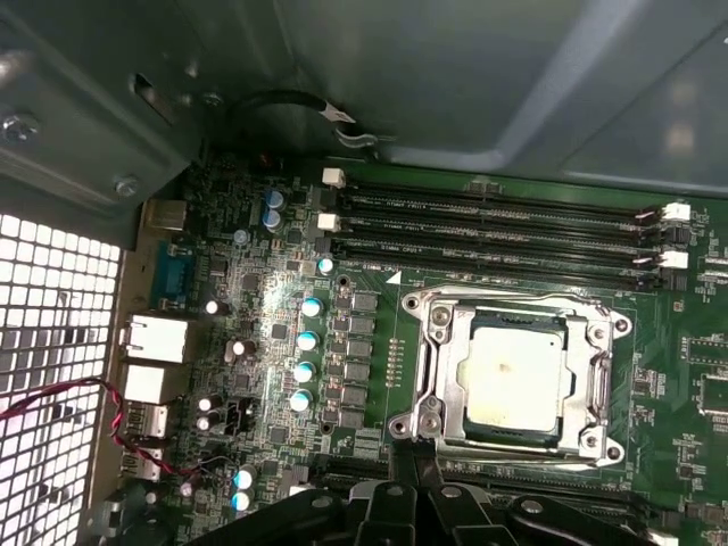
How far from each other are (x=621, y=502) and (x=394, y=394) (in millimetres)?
107

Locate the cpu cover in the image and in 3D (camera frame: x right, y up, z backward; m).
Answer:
(455, 375), at (0.041, -0.041, -0.196)

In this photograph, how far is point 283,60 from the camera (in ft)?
0.463

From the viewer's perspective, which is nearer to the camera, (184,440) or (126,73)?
(126,73)

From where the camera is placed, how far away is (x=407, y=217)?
0.207 metres

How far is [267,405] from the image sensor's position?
20.4cm

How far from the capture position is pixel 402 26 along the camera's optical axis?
12.0 centimetres

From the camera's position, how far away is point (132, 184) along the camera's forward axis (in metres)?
0.145

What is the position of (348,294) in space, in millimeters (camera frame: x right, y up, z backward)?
(-6, -6, -206)

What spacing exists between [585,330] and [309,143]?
0.146 m

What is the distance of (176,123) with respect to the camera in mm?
150

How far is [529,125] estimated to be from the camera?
16.4 cm

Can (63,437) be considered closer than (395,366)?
Yes

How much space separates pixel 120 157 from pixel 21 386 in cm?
7.6

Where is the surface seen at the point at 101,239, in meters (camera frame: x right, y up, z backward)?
(-0.094, 0.015, -0.161)

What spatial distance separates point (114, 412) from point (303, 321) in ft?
0.278

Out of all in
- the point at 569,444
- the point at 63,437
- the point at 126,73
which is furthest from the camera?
the point at 569,444

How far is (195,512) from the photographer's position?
201mm
